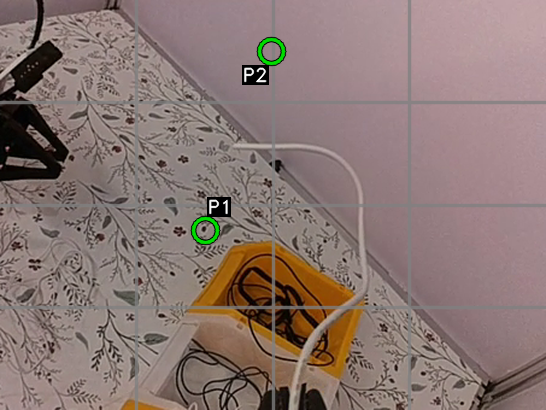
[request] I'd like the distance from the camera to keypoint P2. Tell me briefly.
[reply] The distance from the camera to keypoint P2 is 67.5 cm.
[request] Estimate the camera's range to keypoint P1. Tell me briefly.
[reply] The depth of keypoint P1 is 57.2 cm.
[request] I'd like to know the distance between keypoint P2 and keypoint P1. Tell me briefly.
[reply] Going straight from keypoint P2 to keypoint P1 covers 33.1 cm.
